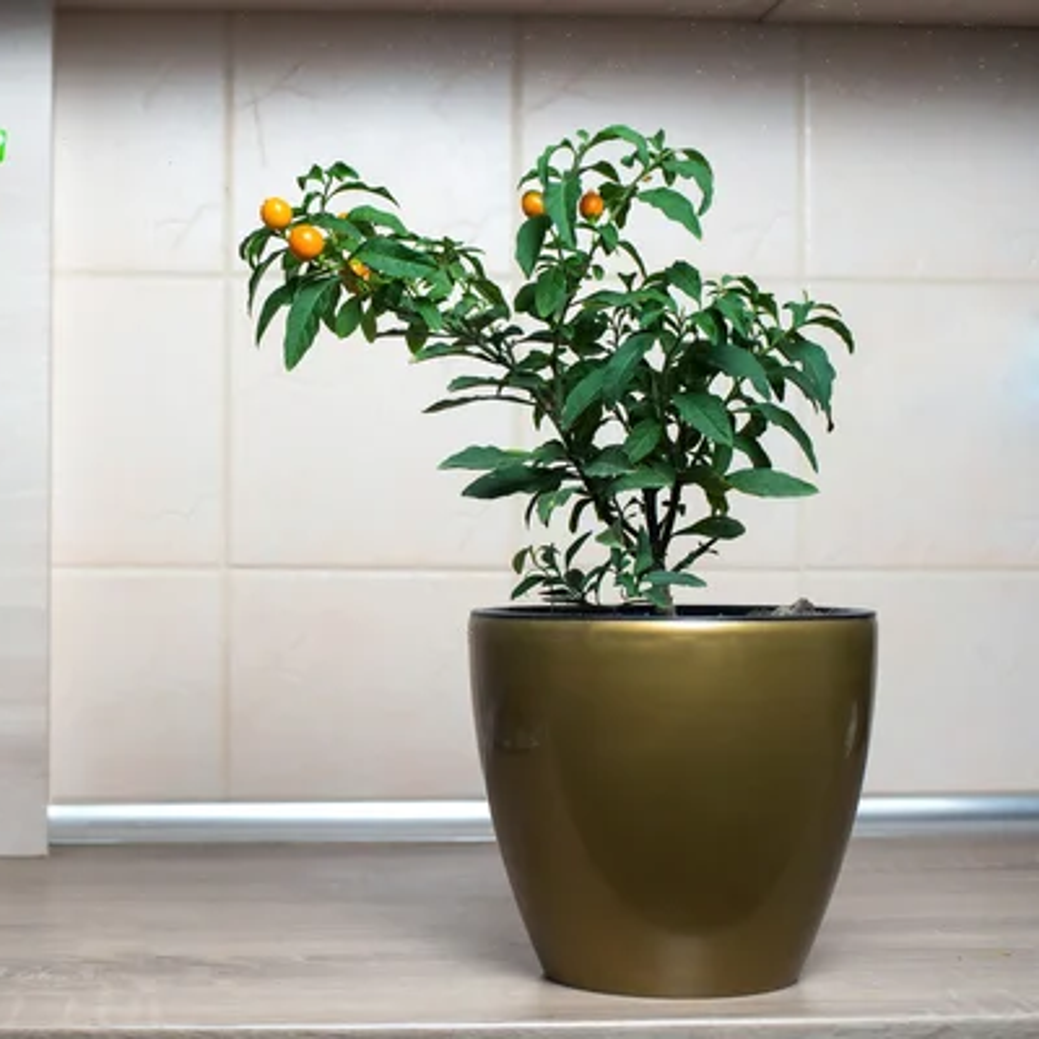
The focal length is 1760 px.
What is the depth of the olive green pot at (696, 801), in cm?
80.8
